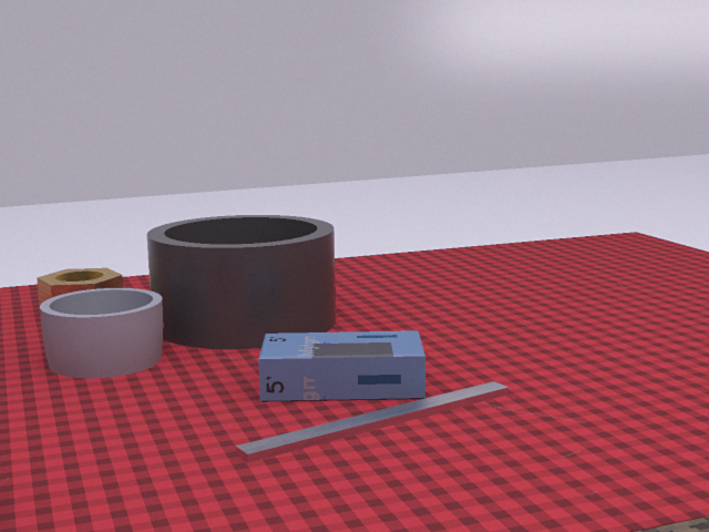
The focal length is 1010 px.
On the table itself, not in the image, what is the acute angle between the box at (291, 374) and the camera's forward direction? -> 89°.
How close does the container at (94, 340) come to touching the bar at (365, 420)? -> 10.5 cm.
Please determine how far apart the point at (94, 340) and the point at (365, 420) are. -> 12.9 cm.
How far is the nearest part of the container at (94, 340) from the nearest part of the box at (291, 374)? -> 5.2 cm.
